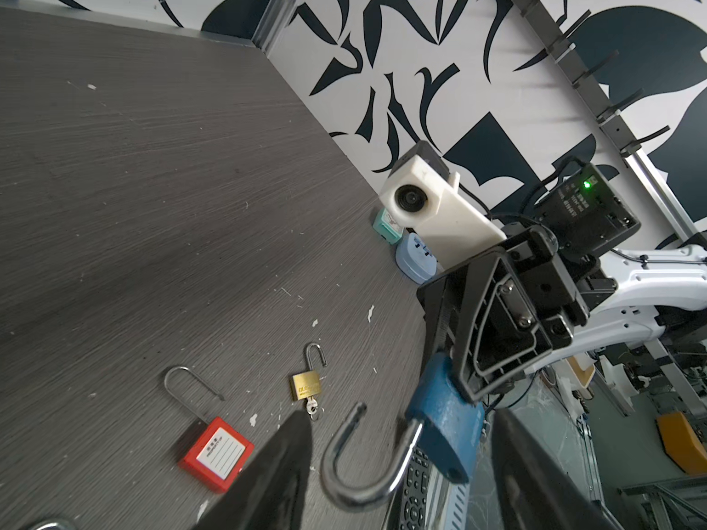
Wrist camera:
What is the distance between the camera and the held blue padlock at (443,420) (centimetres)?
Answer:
12.2
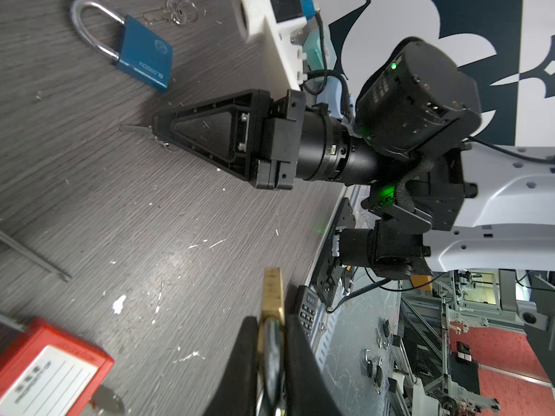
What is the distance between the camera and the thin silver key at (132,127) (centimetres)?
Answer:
16.6
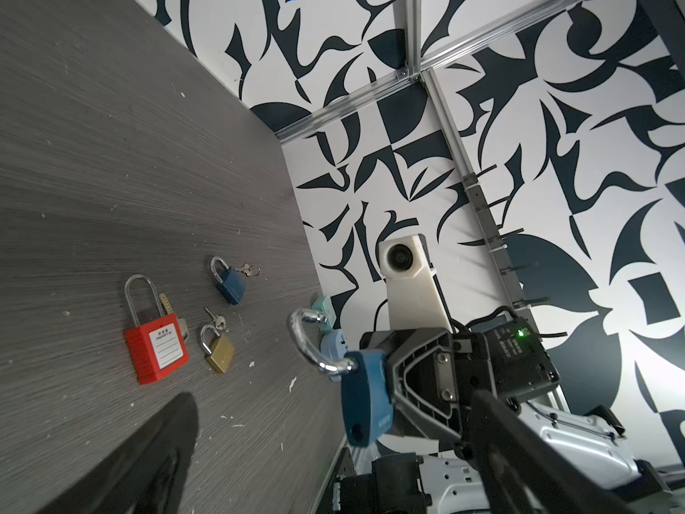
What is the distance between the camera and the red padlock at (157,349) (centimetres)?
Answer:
24.2
